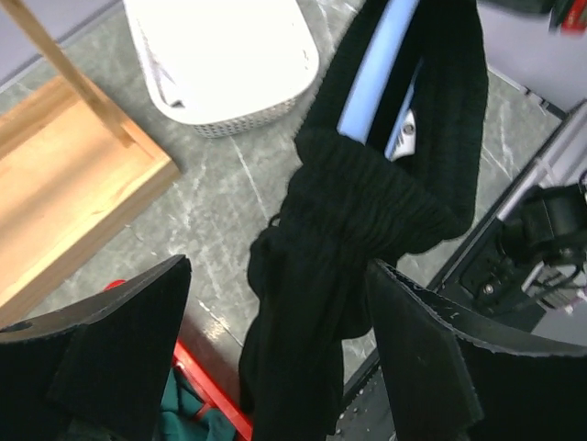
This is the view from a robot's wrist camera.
Is the grey marbled desk seen at <220, 202> nearer than 46 in to the camera or not? Answer yes or no.
Answer:
yes
Which would the camera see as farther away: the spot at pixel <550, 84> or the red plastic bin seen at <215, 386>? Answer in a sentence.
Answer:
Looking at the spot at pixel <550, 84> and the red plastic bin seen at <215, 386>, the one further back is the spot at pixel <550, 84>.
Could you check if the limp black fabric shorts seen at <367, 220> is closer to the camera than 10 in? Answer yes or no.
Answer:
yes
what depth is the spot at pixel <71, 130> at
Report lengths in inches. Answer in a sentence.
Answer:
The distance from the camera to the spot at pixel <71, 130> is 22.1 in.
